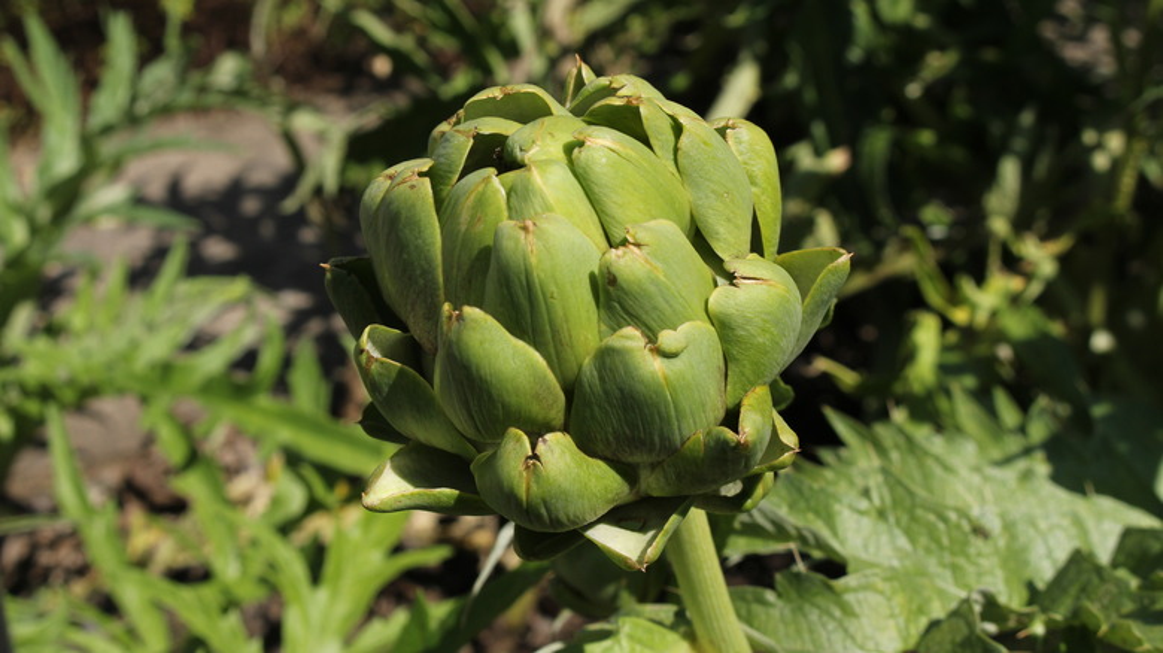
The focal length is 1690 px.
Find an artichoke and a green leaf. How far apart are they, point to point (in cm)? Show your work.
Artichoke: pixel (580, 316), depth ≈ 34.7 cm
Green leaf: pixel (934, 521), depth ≈ 47.4 cm
Difference in the image plane ≈ 11.4 cm
Depth difference = 47.4 - 34.7 = 12.7 cm
Distance = √(difference in the image plane² + depth difference²) = √(11.4² + 12.7²) = 17.1 cm
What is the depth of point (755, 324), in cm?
35.1
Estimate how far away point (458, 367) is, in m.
0.345
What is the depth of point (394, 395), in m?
0.361
